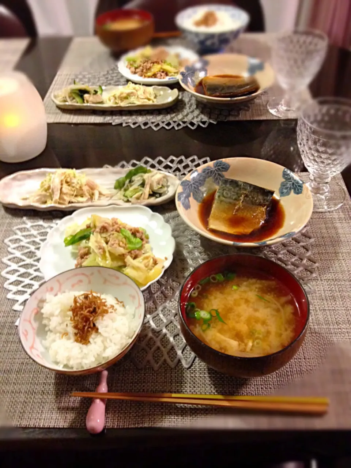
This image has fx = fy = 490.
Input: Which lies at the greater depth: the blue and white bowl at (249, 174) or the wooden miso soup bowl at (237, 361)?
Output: the blue and white bowl
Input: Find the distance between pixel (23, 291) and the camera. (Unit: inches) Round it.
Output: It's roughly 21 inches from the lens.
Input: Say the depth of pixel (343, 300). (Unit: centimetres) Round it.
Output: Close to 50 centimetres.
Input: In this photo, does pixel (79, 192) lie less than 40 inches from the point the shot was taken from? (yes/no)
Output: yes
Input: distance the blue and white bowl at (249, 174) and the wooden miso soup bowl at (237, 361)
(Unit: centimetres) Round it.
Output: ~26 centimetres
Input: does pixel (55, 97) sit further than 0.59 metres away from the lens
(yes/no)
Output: yes
